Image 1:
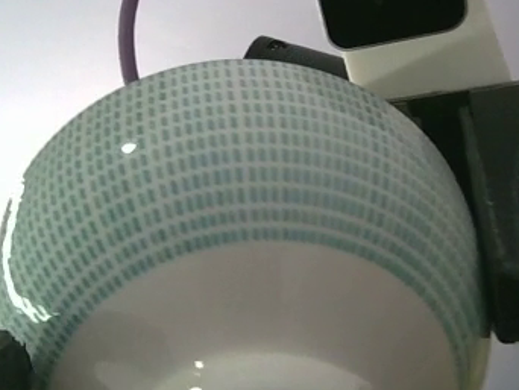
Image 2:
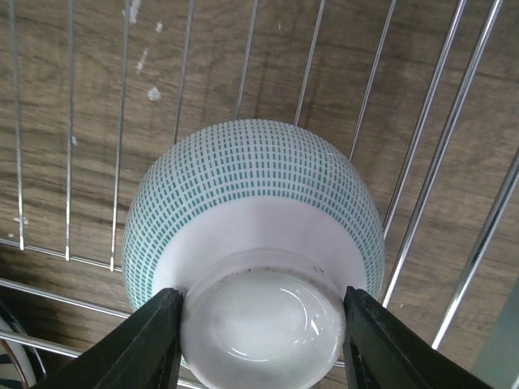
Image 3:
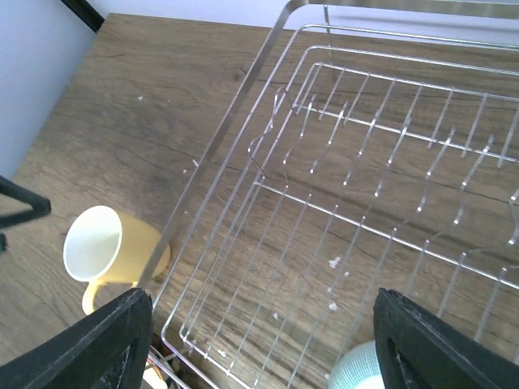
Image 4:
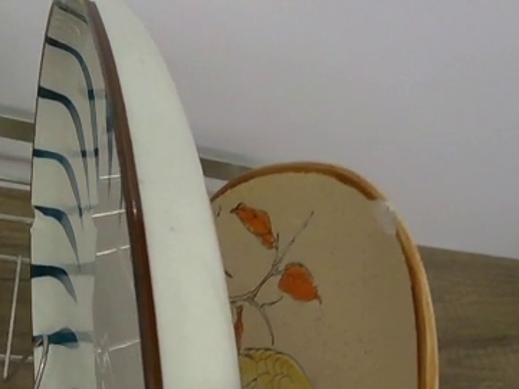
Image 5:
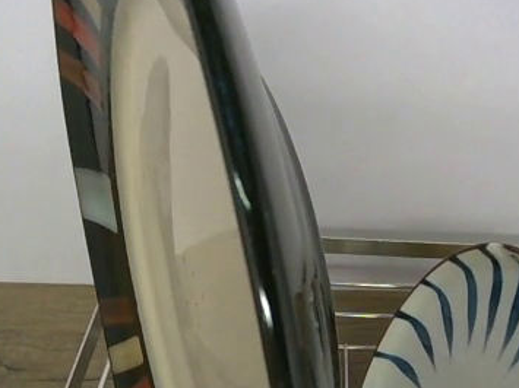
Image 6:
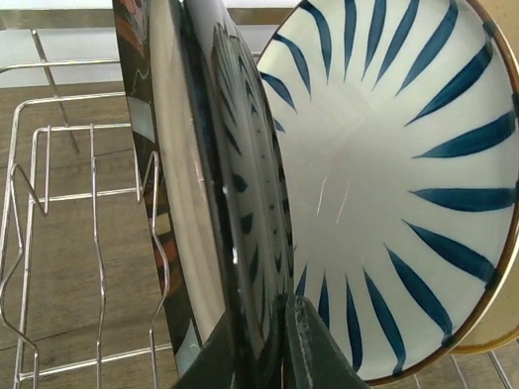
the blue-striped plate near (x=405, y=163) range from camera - 16.8 cm
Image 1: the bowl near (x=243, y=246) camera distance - 8.9 cm
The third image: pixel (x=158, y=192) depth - 45.7 cm
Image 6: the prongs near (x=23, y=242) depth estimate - 26.7 cm
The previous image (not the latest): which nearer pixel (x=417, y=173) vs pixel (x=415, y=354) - pixel (x=415, y=354)
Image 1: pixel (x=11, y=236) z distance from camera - 10.8 cm
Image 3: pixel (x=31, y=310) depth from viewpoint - 47.4 cm
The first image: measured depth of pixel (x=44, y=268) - 9.8 cm
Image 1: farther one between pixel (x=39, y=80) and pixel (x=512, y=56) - pixel (x=39, y=80)
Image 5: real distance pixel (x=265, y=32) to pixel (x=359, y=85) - 6.3 cm
